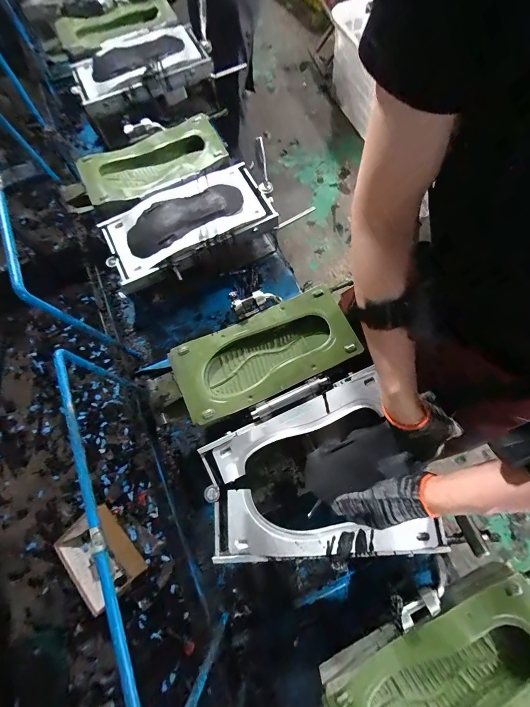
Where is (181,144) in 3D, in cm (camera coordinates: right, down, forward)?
(-22.8, -57.1, 83.2)

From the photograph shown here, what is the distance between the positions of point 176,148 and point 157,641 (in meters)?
1.732

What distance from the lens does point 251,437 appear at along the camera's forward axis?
56.5cm

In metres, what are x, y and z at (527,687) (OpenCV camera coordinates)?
(0.407, 0.517, 0.472)

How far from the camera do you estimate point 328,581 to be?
63.5cm

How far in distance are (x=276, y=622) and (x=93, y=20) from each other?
197.3 centimetres

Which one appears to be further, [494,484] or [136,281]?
[136,281]

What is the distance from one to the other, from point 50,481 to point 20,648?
63.6cm

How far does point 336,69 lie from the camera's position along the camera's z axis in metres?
1.951

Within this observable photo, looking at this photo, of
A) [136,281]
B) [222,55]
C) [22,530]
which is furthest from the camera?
[22,530]

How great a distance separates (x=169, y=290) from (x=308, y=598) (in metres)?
0.792

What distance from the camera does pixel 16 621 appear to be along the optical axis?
125.9cm

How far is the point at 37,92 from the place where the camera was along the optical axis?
126.9 centimetres

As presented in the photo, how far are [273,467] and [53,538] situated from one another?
4.422 ft

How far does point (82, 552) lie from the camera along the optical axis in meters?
1.327

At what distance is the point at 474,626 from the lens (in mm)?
483

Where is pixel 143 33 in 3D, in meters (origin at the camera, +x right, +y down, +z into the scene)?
(-0.404, -1.064, 1.013)

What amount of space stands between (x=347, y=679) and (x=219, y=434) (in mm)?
482

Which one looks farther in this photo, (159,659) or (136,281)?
(159,659)

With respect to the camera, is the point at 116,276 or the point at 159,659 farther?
the point at 159,659

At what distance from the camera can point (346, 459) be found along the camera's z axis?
1.840 feet

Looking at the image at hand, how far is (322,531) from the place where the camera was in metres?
0.521

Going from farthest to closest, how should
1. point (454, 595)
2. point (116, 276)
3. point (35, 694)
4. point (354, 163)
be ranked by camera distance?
point (354, 163) → point (35, 694) → point (116, 276) → point (454, 595)
